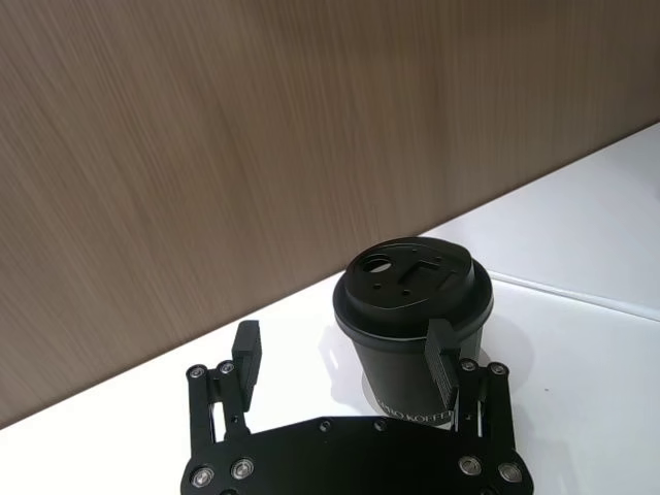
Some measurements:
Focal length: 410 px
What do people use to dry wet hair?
A towel or hair dryer
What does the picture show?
A black lidded coffee cup stands on a white surface beside a wood-grain panel, with a black gripper in front of it.
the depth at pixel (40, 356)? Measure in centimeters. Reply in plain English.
The depth at pixel (40, 356) is 30.8 centimeters.
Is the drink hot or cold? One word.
Unknown
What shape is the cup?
It is round and tapers toward the bottom.
